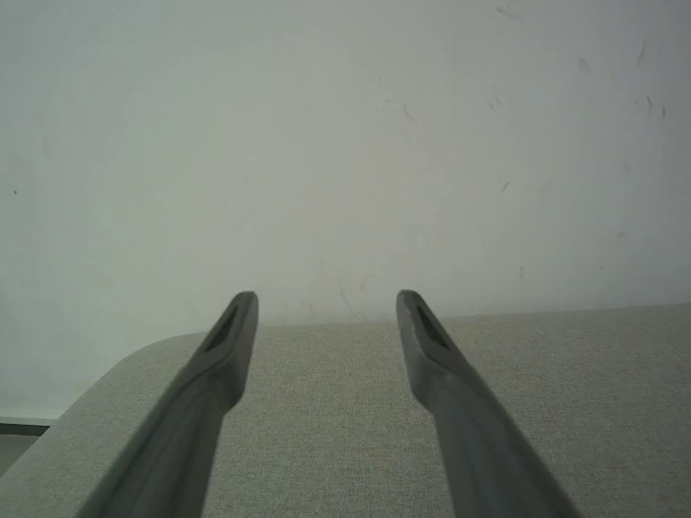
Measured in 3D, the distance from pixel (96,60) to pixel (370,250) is 17.3 in.
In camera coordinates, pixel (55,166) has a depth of 19.5 in.
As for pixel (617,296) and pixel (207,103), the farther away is pixel (617,296).
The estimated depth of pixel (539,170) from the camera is 17.8 in.
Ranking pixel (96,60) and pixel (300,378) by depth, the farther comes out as pixel (96,60).
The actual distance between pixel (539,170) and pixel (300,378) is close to 15.3 in.
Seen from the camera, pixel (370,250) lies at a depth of 20.7 in.
